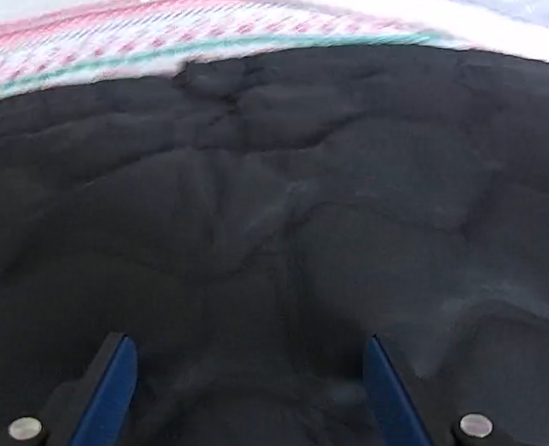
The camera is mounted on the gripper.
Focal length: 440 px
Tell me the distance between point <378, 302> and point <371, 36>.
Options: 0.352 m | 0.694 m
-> 0.352 m
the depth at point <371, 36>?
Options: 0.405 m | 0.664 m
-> 0.405 m
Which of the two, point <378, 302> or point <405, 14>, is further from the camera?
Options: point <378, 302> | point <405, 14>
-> point <405, 14>
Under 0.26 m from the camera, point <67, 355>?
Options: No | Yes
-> Yes
